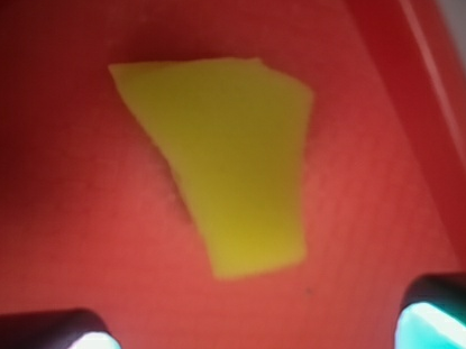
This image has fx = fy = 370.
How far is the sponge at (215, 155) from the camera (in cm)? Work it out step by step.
Actual span ≈ 7.5 cm
Edge pixels: (210, 60), (222, 278)
Span in pixels = √((222 - 210)² + (278 - 60)²) = 218 px
Depth = focal length × actual span / span in pixels = 370 × 7.5 / 218 = 12.7 cm
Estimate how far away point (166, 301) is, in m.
0.13
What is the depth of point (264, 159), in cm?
12.5
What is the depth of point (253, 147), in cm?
12.3
